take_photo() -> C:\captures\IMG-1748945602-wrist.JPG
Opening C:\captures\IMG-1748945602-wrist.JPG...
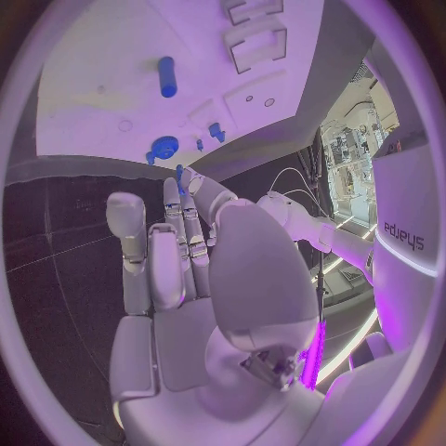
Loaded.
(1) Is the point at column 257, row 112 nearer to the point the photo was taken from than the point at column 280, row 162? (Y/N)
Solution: Y.
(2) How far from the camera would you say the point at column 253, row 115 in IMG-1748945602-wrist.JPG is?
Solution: Its depth is about 22.9 centimeters.
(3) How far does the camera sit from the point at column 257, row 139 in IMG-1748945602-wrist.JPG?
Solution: That's 35.4 centimeters.
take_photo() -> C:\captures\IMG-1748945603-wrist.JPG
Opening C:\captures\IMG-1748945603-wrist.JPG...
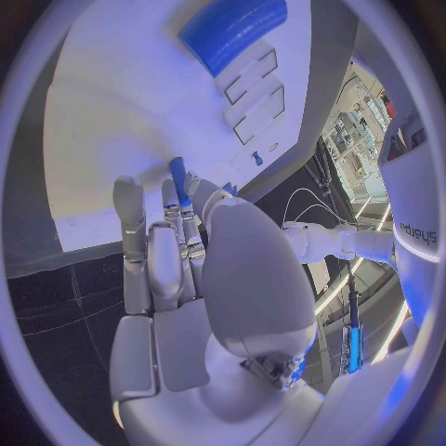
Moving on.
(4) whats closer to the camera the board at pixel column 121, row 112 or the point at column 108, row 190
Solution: The board at pixel column 121, row 112 is in front.
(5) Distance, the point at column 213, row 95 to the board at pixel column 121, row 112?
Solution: 8.0 centimeters or so.
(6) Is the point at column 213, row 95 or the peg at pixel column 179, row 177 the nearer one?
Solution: Should be the point at column 213, row 95.
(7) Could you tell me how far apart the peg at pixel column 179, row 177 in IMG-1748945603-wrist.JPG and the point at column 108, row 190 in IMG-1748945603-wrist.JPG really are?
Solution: About 8.6 centimeters.
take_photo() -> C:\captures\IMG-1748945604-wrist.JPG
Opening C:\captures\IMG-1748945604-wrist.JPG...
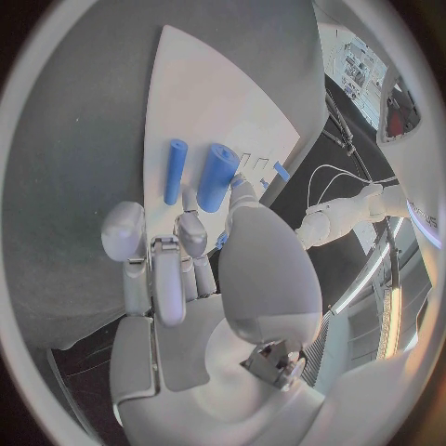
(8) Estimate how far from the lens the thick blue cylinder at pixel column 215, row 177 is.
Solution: It's roughly 12.0 centimeters from the lens.
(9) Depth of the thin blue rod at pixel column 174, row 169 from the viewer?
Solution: Roughly 9.6 centimeters.
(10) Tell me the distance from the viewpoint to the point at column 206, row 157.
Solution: 12.9 centimeters.
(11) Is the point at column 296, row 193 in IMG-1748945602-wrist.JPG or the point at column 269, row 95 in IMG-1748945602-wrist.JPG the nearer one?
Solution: The point at column 269, row 95 in IMG-1748945602-wrist.JPG, it seems.
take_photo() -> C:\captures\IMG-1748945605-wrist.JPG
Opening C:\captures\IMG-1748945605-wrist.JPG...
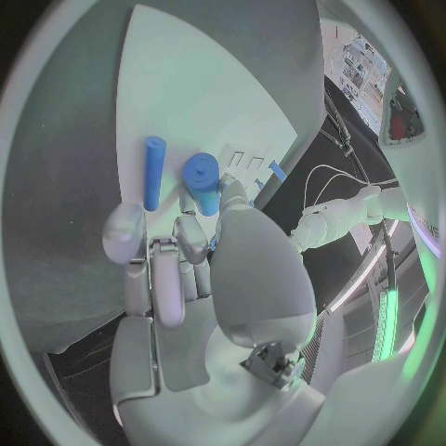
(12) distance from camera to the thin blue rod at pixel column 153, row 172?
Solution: 7.8 centimeters, roughly.
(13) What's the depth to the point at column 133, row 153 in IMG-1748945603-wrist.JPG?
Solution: 9.8 centimeters, roughly.
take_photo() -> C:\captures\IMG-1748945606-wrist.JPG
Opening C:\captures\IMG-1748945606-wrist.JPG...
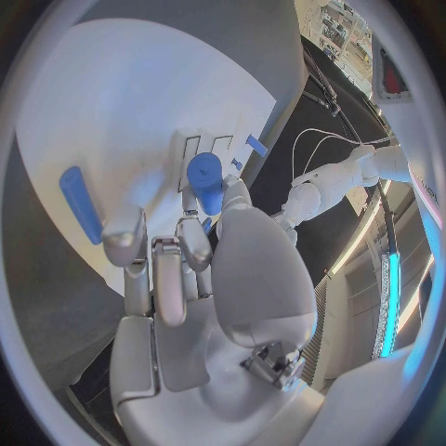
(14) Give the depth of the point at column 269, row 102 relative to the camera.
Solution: Looks like 19.9 centimeters.
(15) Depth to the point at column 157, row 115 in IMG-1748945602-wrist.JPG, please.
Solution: 15.9 centimeters.
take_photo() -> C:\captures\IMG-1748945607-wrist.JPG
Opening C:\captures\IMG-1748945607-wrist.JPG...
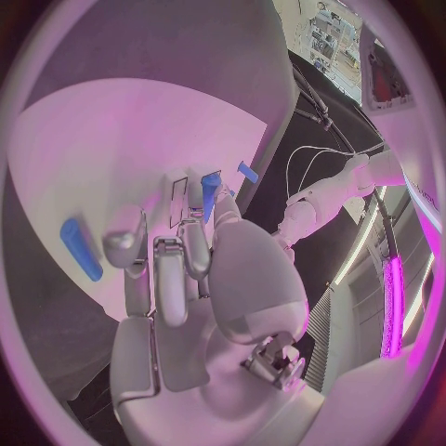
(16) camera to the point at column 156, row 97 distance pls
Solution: Depth: 6.1 centimeters.
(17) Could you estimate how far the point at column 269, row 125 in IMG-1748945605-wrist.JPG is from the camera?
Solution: Roughly 15.5 centimeters.
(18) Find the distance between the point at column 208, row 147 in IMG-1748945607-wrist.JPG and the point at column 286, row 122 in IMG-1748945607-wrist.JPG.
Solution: Roughly 52.9 centimeters in a straight line.
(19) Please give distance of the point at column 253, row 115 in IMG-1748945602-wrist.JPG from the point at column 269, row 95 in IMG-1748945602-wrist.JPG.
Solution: It's about 5.7 centimeters.
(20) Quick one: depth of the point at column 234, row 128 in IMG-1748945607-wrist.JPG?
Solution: I'd estimate 15.8 centimeters.
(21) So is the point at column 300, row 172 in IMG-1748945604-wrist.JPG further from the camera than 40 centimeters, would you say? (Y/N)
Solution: Y.
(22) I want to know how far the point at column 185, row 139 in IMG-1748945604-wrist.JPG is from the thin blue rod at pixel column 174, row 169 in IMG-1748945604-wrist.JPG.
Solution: roughly 2.4 centimeters
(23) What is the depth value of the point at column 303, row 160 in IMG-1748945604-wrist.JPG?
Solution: Roughly 60.6 centimeters.
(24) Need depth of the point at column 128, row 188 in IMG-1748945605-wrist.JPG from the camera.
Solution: Around 8.5 centimeters.
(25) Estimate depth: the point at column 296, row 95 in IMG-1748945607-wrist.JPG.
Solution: It's about 37.1 centimeters away.
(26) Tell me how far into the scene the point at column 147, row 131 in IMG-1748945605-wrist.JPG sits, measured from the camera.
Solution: About 6.8 centimeters from the camera.
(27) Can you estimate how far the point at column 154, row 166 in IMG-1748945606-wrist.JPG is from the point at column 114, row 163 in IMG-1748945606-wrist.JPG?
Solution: Estimated: 3.8 centimeters.
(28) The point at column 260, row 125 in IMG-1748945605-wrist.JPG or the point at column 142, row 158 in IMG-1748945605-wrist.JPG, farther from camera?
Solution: The point at column 260, row 125 in IMG-1748945605-wrist.JPG, by depth.
